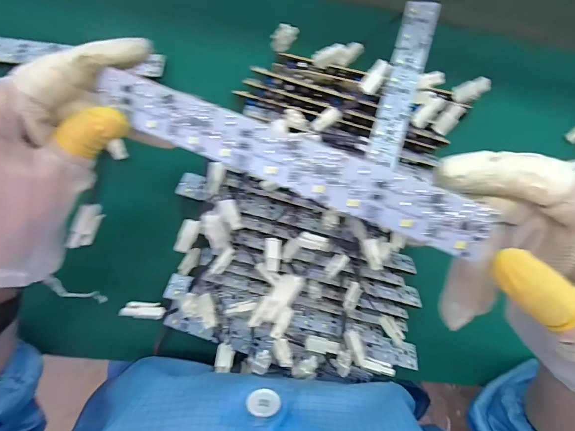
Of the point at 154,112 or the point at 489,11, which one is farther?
the point at 489,11

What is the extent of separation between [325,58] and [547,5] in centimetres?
35.6

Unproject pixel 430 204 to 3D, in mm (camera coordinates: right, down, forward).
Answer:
(59, -4, 140)

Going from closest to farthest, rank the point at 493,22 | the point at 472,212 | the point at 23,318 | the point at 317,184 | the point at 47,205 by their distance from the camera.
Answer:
the point at 472,212
the point at 317,184
the point at 47,205
the point at 23,318
the point at 493,22

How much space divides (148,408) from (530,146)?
488mm

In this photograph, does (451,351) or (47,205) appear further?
(451,351)

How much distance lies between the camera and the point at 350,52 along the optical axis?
1.078 ft

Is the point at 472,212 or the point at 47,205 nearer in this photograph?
the point at 472,212

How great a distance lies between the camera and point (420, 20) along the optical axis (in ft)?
0.960

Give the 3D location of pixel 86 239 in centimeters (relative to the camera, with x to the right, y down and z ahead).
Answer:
(-11.4, 1.4, 21.1)

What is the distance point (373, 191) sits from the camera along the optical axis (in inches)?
5.80

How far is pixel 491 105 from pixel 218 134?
44.7cm

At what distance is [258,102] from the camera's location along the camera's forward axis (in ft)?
1.054

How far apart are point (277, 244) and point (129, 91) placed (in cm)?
15.0

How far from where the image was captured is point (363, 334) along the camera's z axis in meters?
0.315

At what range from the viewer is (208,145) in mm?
170

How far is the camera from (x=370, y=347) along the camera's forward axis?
0.316m

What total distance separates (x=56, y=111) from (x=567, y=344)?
0.247m

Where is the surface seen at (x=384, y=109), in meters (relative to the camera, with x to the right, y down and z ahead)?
(0.082, -0.088, 0.287)

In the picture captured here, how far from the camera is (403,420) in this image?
20.9 cm

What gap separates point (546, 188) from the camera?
133 millimetres

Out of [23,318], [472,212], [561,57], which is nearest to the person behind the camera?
[472,212]

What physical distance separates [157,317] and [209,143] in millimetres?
155
